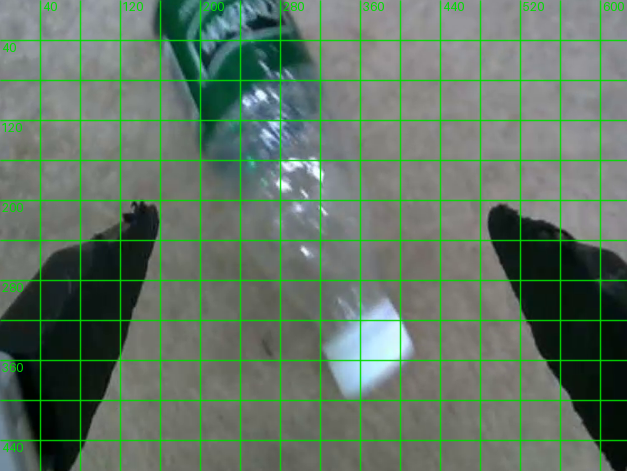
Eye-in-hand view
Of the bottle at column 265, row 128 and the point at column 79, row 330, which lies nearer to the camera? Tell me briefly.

the point at column 79, row 330

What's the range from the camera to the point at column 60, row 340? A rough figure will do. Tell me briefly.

Approximately 7 centimeters.

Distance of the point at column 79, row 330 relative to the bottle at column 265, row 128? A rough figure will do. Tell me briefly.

Close to 9 centimeters.

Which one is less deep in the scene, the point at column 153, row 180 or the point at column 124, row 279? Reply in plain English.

The point at column 124, row 279, by the look of it.

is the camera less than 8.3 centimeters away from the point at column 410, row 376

Nope

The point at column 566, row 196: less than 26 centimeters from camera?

Yep

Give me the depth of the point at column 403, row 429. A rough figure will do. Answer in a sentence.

That's 17 centimeters.

